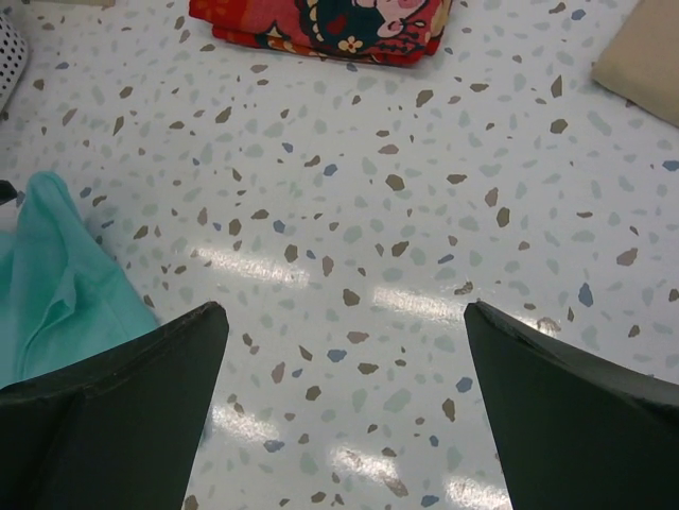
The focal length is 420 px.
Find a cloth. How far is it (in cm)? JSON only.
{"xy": [395, 32], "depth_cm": 42.5}
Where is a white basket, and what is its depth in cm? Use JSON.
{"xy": [17, 61], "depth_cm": 52.6}
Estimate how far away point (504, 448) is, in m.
0.116
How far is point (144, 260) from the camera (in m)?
0.454
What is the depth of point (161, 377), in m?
0.099
